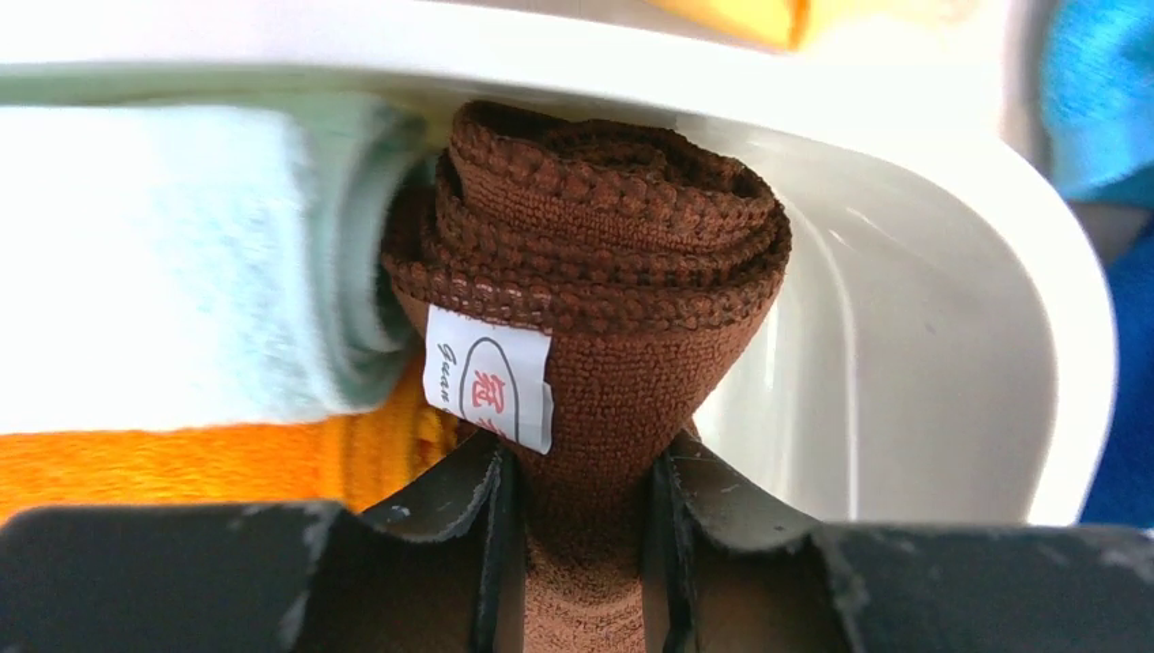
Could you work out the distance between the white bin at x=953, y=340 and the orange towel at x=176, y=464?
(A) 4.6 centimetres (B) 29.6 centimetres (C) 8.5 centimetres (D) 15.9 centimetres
D

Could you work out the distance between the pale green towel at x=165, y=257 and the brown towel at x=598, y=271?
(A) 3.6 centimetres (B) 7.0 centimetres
B

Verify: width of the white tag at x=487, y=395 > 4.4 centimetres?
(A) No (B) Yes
A

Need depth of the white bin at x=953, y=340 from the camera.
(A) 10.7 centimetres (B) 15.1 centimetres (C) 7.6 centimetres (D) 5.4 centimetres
A

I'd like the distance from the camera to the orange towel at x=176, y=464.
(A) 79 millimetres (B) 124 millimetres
B

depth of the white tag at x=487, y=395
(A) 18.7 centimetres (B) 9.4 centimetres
B

